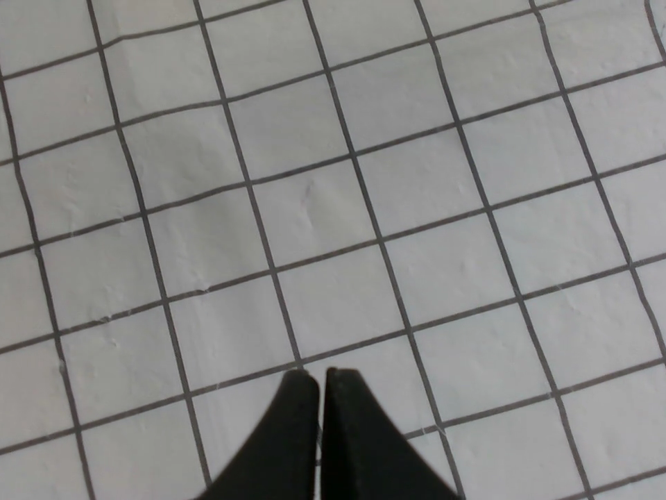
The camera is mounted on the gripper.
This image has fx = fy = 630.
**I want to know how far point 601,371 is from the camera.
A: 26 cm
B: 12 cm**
A

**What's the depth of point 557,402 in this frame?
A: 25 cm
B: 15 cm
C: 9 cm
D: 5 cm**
A

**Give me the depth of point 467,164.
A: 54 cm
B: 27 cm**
B

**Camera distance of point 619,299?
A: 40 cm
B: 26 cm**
B

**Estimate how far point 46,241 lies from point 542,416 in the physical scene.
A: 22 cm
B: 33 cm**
A

